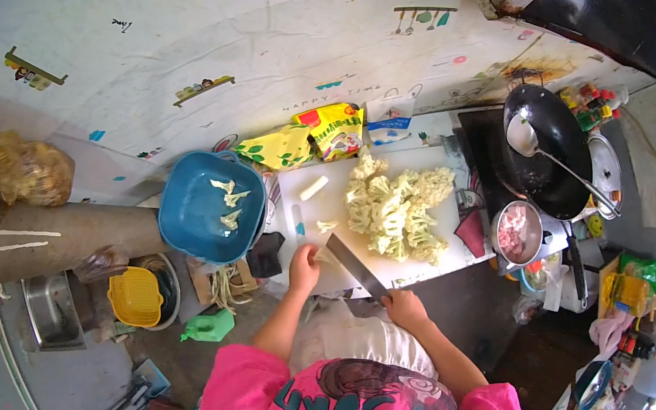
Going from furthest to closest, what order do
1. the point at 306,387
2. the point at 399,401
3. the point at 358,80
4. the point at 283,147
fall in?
1. the point at 283,147
2. the point at 358,80
3. the point at 306,387
4. the point at 399,401

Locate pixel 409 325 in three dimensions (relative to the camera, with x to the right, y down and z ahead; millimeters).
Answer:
(156, 224, 453)

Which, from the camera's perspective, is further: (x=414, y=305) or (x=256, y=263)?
(x=256, y=263)

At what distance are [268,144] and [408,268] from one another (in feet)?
1.425

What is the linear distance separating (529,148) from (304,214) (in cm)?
59.6

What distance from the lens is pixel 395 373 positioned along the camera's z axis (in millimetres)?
278

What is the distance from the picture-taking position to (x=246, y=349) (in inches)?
13.09

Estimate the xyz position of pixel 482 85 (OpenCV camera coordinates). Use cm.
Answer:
(39.0, -31.8, 55.4)

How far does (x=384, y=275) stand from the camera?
25.22 inches

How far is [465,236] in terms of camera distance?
2.086 ft

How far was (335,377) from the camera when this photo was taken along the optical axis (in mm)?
269

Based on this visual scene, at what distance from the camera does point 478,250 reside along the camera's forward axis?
0.632m

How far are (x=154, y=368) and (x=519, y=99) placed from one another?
6.801 ft

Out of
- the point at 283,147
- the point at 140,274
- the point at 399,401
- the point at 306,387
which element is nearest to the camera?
the point at 399,401

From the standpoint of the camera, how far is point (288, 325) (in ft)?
1.411

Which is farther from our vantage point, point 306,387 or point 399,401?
point 306,387

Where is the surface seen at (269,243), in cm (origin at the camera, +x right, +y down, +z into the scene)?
(-14.4, 9.3, 64.8)

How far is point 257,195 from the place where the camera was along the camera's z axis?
1.833 feet

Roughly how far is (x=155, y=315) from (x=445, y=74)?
46.13 inches

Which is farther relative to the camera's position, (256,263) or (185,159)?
(256,263)

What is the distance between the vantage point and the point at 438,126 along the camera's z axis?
0.685 m

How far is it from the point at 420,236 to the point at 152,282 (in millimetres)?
901

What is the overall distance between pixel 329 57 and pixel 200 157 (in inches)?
14.45
